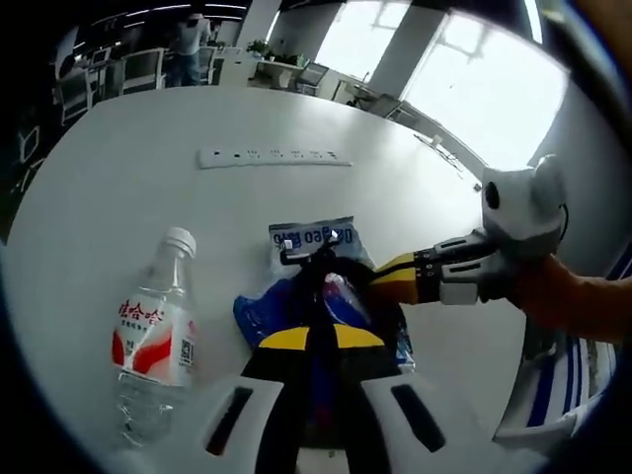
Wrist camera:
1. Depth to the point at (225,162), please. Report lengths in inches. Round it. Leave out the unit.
11
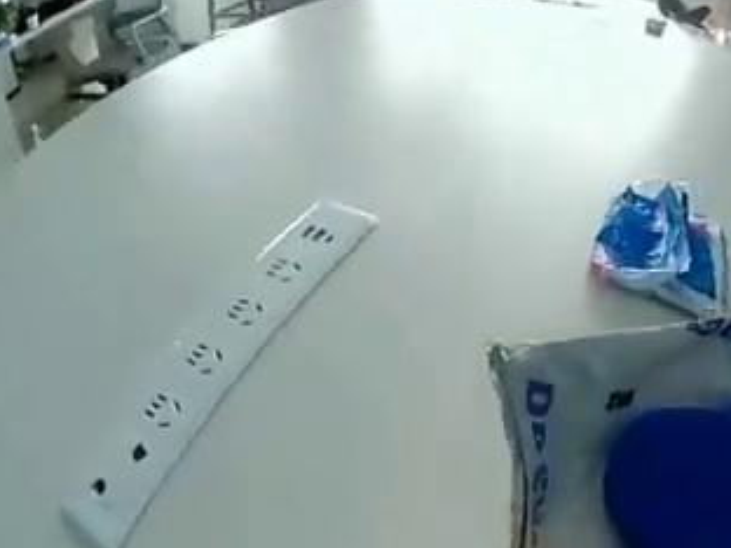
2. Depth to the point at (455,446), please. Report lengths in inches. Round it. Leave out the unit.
10
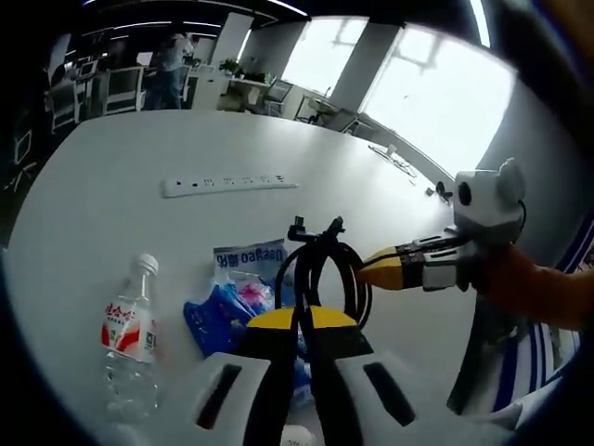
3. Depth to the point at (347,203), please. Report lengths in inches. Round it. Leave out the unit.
19
